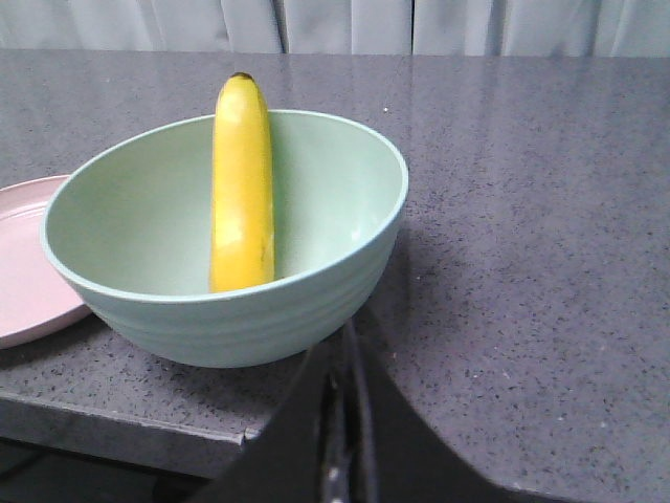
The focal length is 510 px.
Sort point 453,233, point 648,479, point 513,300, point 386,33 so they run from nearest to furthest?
point 648,479, point 513,300, point 453,233, point 386,33

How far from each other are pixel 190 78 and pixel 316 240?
1.536 feet

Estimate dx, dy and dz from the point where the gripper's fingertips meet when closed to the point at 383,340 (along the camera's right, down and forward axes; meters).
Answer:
(0.029, 0.030, 0.201)

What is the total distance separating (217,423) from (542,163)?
1.202ft

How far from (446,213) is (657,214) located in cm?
16.0

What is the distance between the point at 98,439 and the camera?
0.30 m

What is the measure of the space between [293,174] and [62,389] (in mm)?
203

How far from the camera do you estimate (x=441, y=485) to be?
0.06 m

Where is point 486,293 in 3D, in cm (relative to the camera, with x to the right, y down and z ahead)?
(10.3, 3.6, 34.5)

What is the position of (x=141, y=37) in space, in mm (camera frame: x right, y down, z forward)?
(-311, -330, 850)

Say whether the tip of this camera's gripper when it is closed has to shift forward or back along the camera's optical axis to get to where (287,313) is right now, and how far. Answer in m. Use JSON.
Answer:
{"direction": "forward", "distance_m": 0.121}

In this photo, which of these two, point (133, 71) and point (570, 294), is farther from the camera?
point (133, 71)

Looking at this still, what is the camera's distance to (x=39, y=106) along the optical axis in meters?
0.69

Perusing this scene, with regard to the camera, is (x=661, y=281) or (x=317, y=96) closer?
(x=661, y=281)

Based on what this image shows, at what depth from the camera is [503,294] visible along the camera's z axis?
34.3 cm

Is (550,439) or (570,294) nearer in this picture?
(550,439)

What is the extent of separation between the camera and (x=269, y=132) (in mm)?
373

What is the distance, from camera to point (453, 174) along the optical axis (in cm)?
47.6

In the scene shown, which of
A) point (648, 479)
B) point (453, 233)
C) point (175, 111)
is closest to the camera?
point (648, 479)

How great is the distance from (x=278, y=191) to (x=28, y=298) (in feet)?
0.63

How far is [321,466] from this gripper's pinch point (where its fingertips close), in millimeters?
48

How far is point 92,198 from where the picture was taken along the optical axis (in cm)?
32.0

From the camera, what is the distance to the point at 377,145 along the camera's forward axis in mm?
325

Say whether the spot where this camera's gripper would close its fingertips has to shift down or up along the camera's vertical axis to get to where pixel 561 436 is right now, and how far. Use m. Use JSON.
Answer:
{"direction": "down", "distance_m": 0.066}

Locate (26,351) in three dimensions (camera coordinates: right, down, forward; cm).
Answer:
(-19.4, 7.1, 33.0)

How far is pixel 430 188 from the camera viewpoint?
0.46 metres

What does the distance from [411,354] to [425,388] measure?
2.4cm
